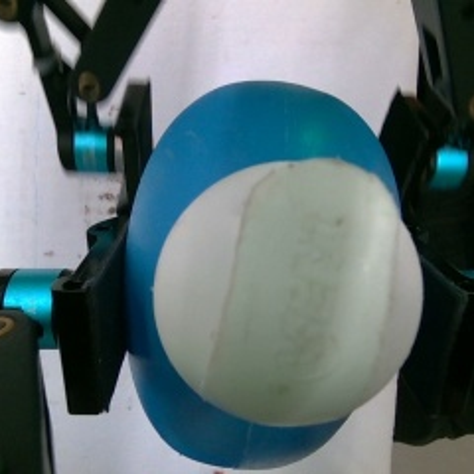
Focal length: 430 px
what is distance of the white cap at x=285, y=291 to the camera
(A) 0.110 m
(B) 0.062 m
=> (B)
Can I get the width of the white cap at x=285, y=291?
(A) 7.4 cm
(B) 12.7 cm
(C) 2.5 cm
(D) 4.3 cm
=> (D)
